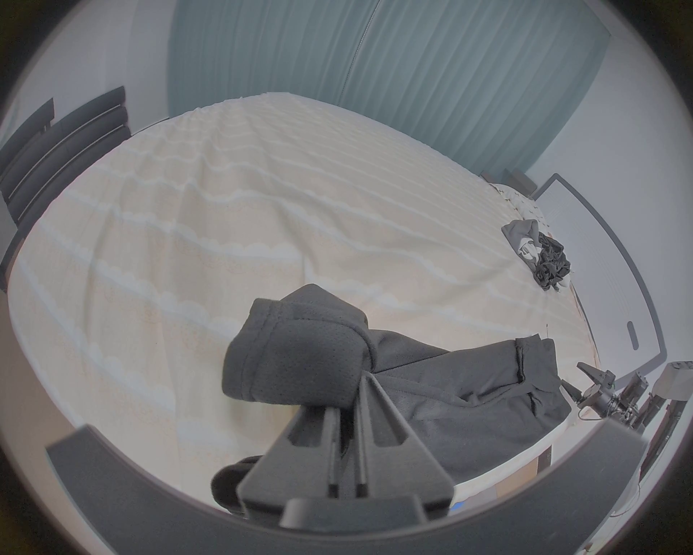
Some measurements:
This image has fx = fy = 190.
I need to know: is the spot at pixel [406, 121] over 60cm from the camera?
1. No
2. Yes
2
Using depth, how far is the spot at pixel [278, 414] from the spot at pixel [463, 169]?
1. 246.6cm
2. 142.8cm
2
Distance of the spot at pixel [278, 414] from camera < 30cm?
1. No
2. Yes
2
Find the distance between the spot at pixel [463, 169] and the camera.
1. 97.9cm
2. 165.6cm
3. 57.8cm
4. 280.3cm
1
which one is more distant the spot at pixel [400, 146] or the spot at pixel [334, 245]
1. the spot at pixel [334, 245]
2. the spot at pixel [400, 146]
2
